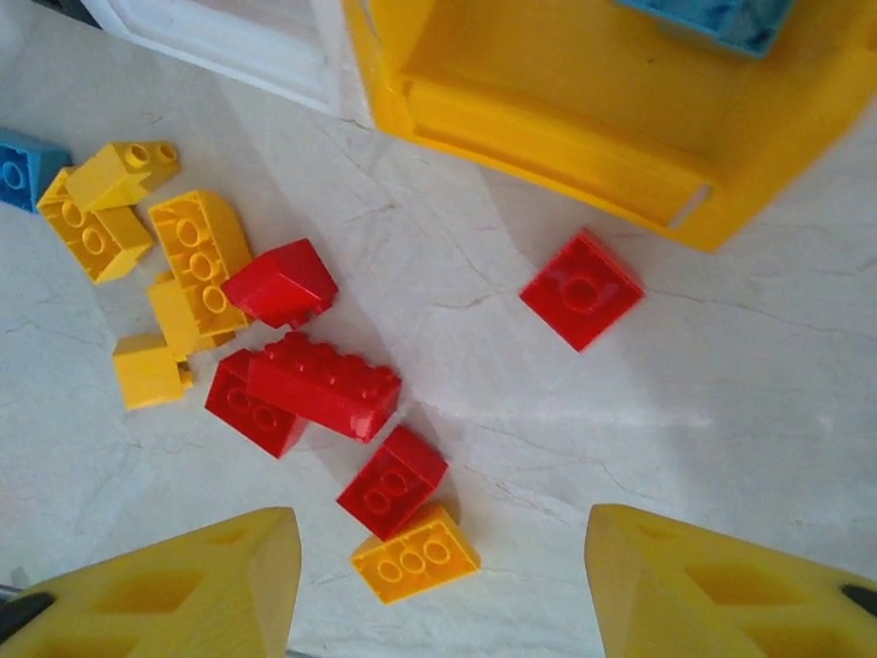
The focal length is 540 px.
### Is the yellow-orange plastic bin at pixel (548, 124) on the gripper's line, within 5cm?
no

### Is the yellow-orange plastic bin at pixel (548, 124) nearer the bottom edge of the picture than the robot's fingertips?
no

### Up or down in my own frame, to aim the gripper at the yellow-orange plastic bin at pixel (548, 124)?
up

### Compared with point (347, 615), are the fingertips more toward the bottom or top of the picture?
top

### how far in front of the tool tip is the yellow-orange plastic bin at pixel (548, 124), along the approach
about 10.2cm

